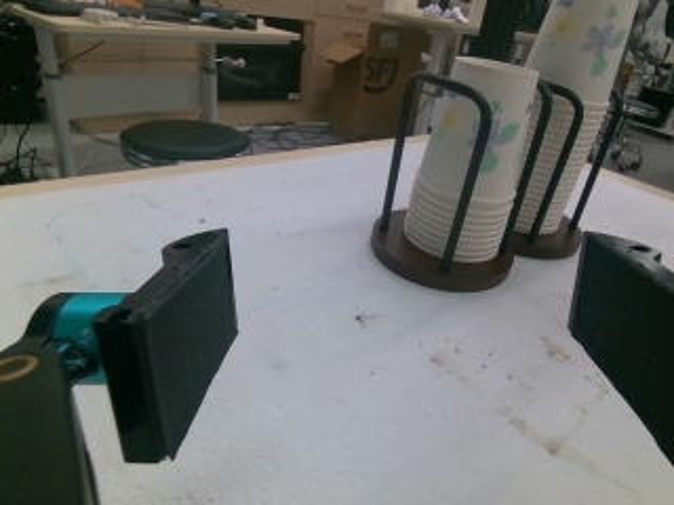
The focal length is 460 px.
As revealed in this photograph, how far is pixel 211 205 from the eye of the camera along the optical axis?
37.4 cm

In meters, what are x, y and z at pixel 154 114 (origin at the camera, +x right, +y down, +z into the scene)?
(-0.754, -0.574, 1.928)

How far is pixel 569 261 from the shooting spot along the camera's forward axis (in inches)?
14.21

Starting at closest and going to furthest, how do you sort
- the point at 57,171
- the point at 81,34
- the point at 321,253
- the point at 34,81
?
the point at 321,253
the point at 81,34
the point at 57,171
the point at 34,81

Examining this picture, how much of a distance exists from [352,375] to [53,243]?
0.210 m

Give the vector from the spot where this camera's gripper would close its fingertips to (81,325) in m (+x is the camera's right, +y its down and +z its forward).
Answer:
(-0.058, 0.006, -0.035)

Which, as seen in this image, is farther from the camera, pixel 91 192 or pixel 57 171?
pixel 57 171

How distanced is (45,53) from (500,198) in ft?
5.396

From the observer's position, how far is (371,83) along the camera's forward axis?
8.030 ft

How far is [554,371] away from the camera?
0.796 ft

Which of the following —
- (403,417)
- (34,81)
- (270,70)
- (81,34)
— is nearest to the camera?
(403,417)

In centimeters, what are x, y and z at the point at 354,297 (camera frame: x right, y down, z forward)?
(1.1, 2.8, 28.2)

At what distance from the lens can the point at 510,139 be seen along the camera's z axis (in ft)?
0.905

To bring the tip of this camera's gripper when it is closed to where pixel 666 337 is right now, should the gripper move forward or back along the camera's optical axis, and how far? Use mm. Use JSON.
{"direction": "back", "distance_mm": 38}

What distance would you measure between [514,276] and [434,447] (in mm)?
180

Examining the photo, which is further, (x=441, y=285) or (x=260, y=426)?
(x=441, y=285)

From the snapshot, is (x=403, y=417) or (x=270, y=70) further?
(x=270, y=70)

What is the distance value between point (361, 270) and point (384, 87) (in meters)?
2.381

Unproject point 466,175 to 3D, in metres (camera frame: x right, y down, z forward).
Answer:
(0.077, -0.046, 0.267)

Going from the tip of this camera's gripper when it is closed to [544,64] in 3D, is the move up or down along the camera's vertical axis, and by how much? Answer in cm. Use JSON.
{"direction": "up", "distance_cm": 14.1}

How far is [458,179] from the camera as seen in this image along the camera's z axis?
0.283m

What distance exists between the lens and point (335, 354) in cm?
23.5

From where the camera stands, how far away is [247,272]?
11.56 inches

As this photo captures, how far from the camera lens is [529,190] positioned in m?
0.346

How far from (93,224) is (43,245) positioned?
38mm

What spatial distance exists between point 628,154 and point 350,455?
388.0 centimetres

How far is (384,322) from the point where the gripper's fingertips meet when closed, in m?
0.157
